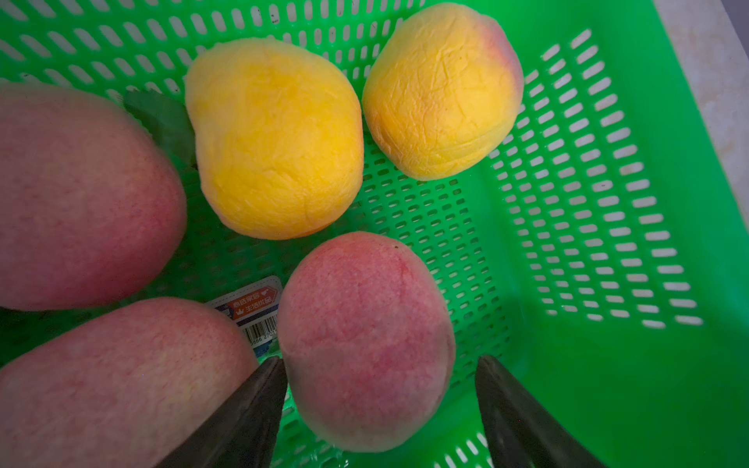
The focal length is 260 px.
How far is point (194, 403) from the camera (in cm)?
7.3
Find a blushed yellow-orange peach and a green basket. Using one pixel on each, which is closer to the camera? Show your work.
Blushed yellow-orange peach: pixel (443, 88), depth: about 10.4 cm
Green basket: pixel (581, 244), depth: about 14.4 cm
Compare the depths: 10.4 < 14.4
Closer: blushed yellow-orange peach
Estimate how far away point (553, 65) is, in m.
0.132
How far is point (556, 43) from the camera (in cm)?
12.7
